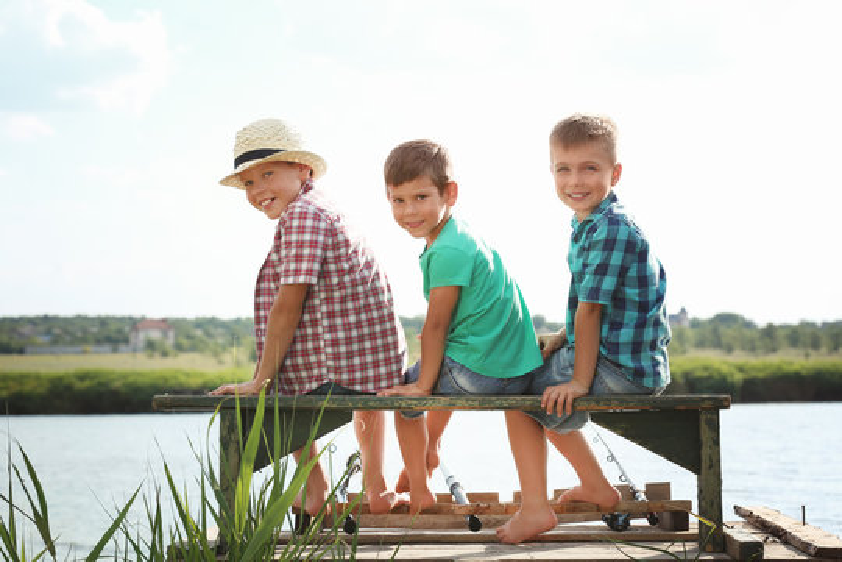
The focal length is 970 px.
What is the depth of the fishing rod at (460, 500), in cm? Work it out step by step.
Edges: (441, 462), (477, 531)
True size ≈ 29.1 cm
Apparent size = √((477 − 441)² + (531 − 462)²) = 78 px
Depth = focal length × true size / apparent size = 970 × 29.1 / 78 = 361.9 cm
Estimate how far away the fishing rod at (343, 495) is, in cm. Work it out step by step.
Edges: (356, 450), (350, 535)
True size ≈ 28.9 cm
Apparent size = √((356 − 350)² + (535 − 450)²) = 85 px
Depth = focal length × true size / apparent size = 970 × 28.9 / 85 = 329.8 cm
